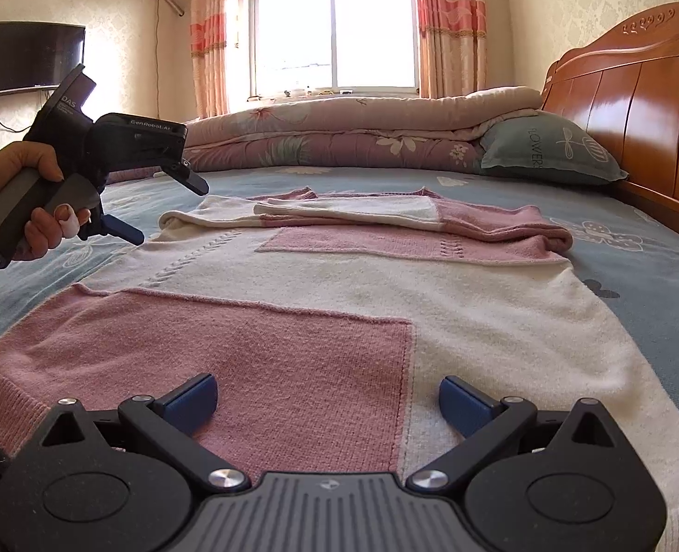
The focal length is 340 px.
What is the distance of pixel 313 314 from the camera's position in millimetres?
205

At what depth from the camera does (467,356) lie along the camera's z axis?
0.543 ft

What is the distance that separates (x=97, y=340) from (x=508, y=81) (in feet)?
9.335

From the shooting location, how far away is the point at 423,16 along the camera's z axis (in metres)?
1.930

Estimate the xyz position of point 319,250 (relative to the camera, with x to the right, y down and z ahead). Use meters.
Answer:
(-0.017, -0.022, 0.301)

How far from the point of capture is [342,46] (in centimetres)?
234.7

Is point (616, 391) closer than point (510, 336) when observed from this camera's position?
Yes

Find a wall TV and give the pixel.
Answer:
(35, 56)

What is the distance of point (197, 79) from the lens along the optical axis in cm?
238.2

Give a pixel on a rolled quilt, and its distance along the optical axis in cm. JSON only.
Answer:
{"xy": [365, 133], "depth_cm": 101.6}

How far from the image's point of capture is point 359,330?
0.189 m

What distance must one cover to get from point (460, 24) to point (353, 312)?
271.0cm

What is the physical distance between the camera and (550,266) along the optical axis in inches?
10.11

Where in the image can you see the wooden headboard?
[643, 119]

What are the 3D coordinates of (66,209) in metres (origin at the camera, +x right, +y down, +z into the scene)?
(-0.220, -0.059, 0.214)

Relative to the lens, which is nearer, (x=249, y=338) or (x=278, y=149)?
(x=249, y=338)

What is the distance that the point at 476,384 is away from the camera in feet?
0.484

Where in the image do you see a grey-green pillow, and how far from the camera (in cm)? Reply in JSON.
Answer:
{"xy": [551, 151], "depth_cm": 75.4}

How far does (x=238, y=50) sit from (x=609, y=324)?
304.9 cm

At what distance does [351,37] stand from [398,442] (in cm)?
294.8

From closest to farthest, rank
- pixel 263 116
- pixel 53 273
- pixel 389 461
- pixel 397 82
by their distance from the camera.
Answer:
pixel 389 461 < pixel 53 273 < pixel 263 116 < pixel 397 82
